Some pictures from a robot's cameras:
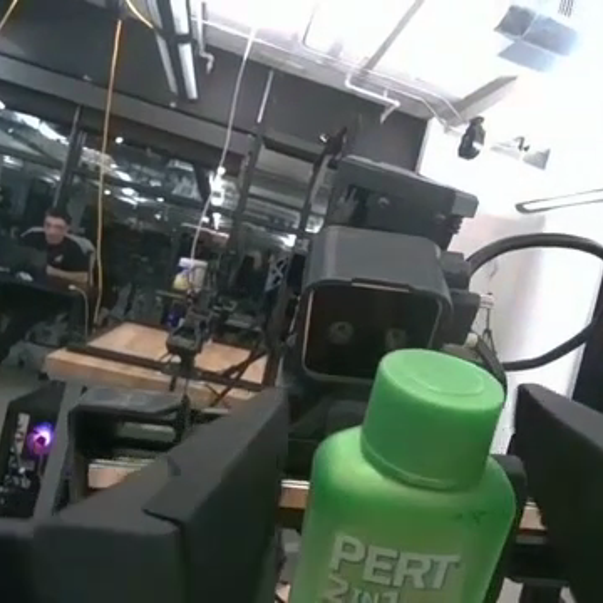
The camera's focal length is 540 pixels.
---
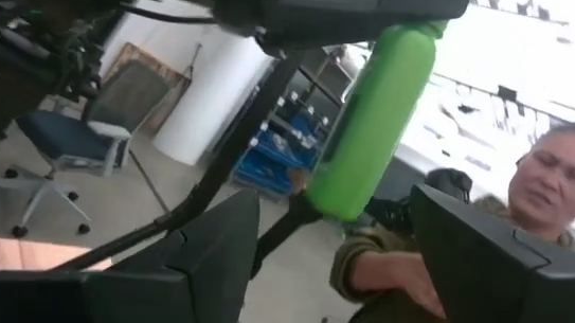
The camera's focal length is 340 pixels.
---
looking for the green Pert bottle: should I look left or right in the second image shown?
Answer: Right
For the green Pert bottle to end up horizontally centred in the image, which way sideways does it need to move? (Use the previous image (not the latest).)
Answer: Left
